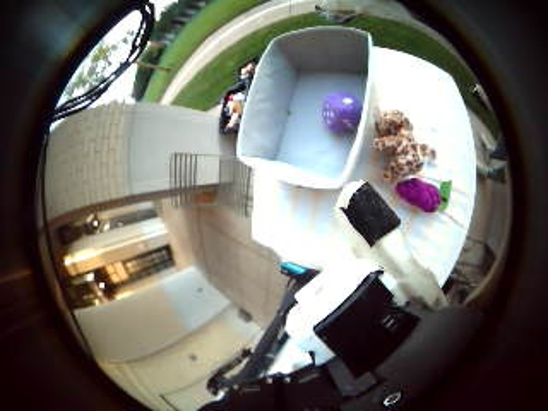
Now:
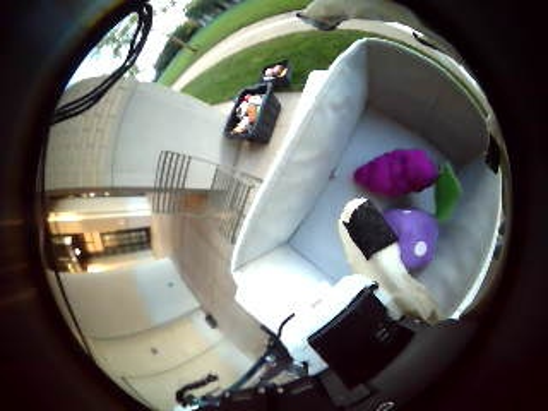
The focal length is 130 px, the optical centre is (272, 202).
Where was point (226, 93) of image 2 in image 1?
[212, 98]
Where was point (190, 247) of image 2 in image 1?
[211, 246]
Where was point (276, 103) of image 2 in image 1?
hidden
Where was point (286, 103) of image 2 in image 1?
hidden
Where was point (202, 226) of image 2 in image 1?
[218, 222]
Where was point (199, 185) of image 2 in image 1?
[209, 180]
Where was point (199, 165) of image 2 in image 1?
[205, 161]
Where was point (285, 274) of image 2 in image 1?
[271, 163]
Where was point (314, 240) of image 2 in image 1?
[290, 152]
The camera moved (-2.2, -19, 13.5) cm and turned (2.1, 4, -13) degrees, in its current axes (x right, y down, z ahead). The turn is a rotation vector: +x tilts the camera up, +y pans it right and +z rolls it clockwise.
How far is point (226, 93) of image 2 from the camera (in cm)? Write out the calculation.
Match in image 1: (212, 98)
Lens distortion: too large to triangulate
Depth by eye ~ 156.9 cm
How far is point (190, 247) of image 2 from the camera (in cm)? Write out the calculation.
Match in image 1: (211, 246)
Lens distortion: too large to triangulate
Depth by eye ~ 215.4 cm
